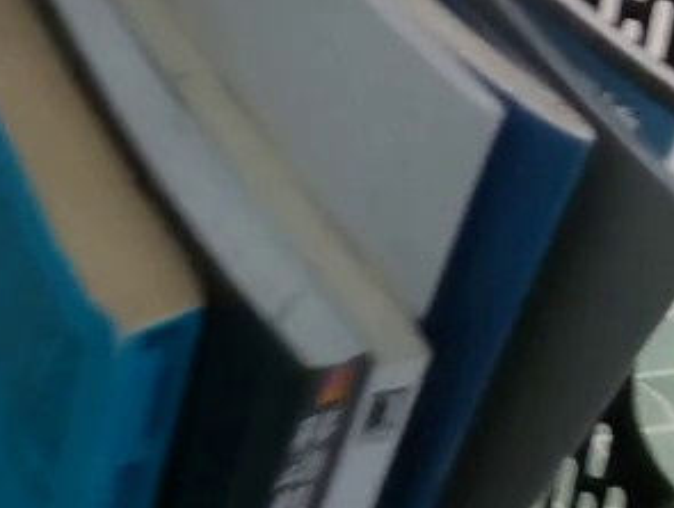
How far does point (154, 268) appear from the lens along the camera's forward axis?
26.2 centimetres

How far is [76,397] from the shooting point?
10.53 inches

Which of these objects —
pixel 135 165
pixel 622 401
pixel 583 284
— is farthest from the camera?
pixel 622 401

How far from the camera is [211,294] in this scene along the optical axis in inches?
10.19

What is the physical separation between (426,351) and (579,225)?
1.41 inches

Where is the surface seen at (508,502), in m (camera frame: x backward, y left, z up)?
(-0.268, -0.032, -0.047)

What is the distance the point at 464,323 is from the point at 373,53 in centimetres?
5.3

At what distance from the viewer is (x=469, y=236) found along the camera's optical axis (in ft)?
0.824

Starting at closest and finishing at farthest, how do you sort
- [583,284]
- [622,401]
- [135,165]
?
1. [583,284]
2. [135,165]
3. [622,401]

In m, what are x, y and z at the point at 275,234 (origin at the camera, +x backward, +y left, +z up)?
(-0.269, 0.012, 0.004)

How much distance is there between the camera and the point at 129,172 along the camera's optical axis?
28.4 cm

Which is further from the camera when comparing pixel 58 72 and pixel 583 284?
pixel 58 72

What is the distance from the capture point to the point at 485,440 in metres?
0.268

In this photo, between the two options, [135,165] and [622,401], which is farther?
[622,401]

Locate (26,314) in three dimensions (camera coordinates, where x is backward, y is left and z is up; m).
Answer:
(-0.290, 0.066, -0.013)

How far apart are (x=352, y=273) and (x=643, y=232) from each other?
59 millimetres

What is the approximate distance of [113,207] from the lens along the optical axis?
27.4 centimetres

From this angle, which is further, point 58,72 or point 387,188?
point 58,72

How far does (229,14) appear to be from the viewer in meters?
0.313

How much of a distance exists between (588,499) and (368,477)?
0.263 m

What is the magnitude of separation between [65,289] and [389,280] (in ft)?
0.205

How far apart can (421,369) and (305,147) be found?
0.187ft

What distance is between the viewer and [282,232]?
0.271 meters
